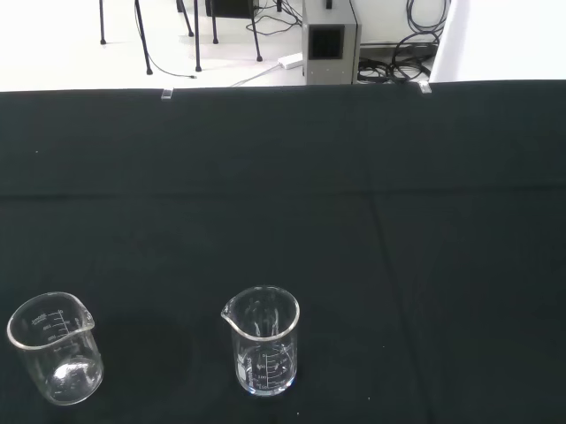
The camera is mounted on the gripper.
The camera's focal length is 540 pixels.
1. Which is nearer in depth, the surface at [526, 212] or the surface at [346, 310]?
The surface at [346, 310].
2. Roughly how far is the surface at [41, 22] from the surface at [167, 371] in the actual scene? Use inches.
About 121.8 inches.
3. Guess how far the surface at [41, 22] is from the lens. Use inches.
About 122.1 inches.
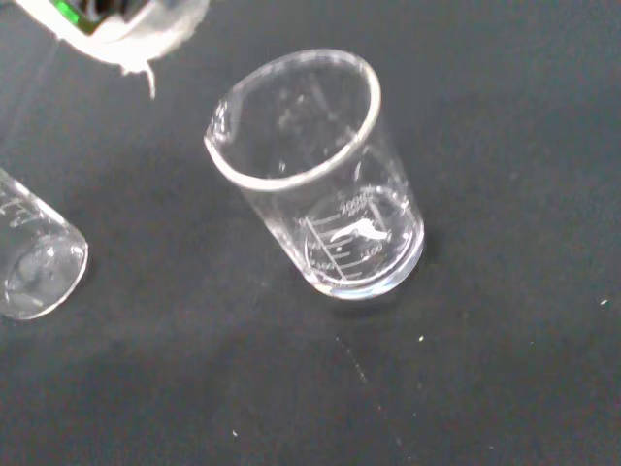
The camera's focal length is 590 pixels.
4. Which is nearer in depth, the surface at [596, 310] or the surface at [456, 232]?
The surface at [596, 310].
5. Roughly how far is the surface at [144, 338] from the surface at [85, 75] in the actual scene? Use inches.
About 10.0 inches.
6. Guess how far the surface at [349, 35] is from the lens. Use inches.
About 15.1 inches.
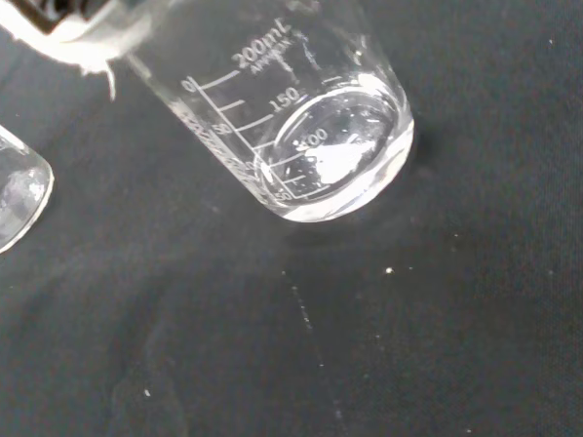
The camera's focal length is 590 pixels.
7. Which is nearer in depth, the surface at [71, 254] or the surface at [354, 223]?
The surface at [354, 223].
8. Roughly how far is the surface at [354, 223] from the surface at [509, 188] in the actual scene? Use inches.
About 1.9 inches.
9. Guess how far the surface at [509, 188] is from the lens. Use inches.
About 6.9 inches.
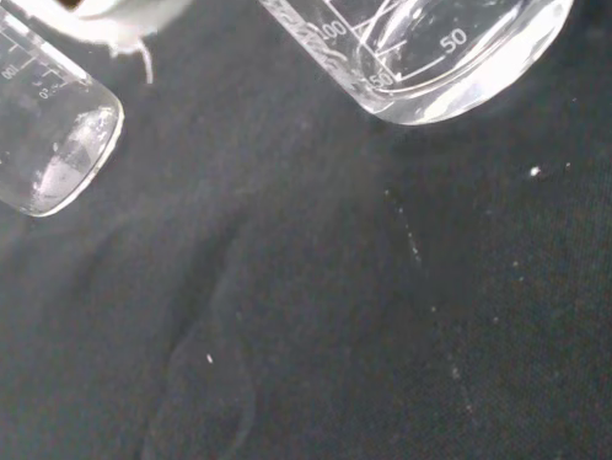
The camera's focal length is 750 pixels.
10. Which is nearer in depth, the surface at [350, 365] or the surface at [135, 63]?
The surface at [350, 365].
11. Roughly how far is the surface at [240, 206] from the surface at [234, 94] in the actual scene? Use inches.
About 2.3 inches.
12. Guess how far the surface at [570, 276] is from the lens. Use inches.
About 5.2 inches.
